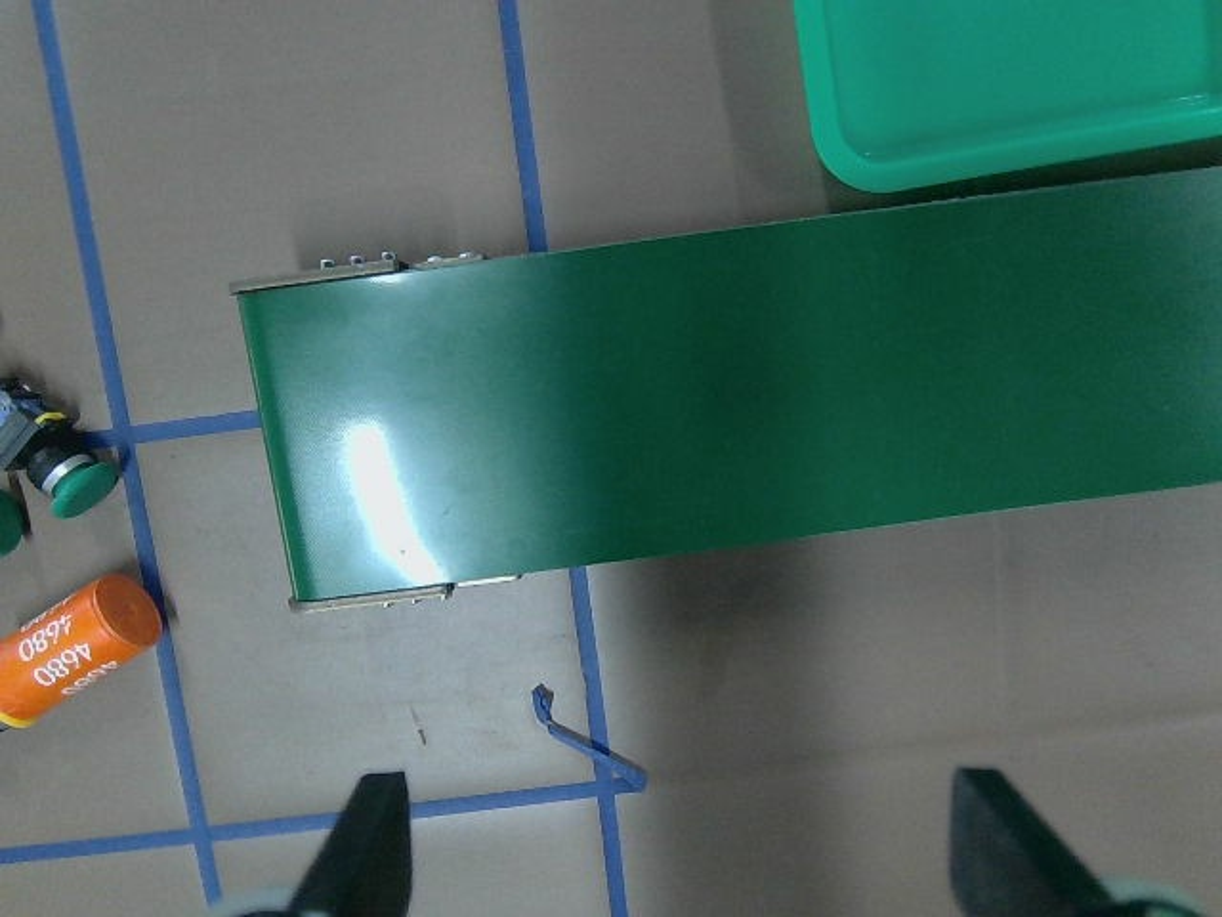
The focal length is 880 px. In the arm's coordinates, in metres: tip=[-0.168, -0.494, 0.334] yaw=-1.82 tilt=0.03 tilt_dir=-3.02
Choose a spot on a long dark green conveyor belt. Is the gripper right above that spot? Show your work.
Long dark green conveyor belt: pixel (764, 394)
Where the gripper would land: (636, 509)
Offset right in the picture ≈ 0.060 m
Offset up in the picture ≈ 0.055 m
Picture right, in the arm's axes = (cos(yaw), sin(yaw)) = (cos(-1.82), sin(-1.82)) = (-0.247, -0.969)
Picture up, in the arm's axes = (-sin(yaw), cos(yaw)) = (0.969, -0.247)
Move = offset right × picture right + offset up × picture up = 0.060 × (-0.247, -0.969) + 0.055 × (0.969, -0.247) = (0.038, -0.072) m
Target = tip + move = (-0.168, -0.494) + (0.038, -0.072) = (-0.130, -0.566) m
Length of the move = √(0.038² + (-0.072)²) = 0.081 m
Lined up (within 0.02 m)? 0.081 ≥ 0.02, so no
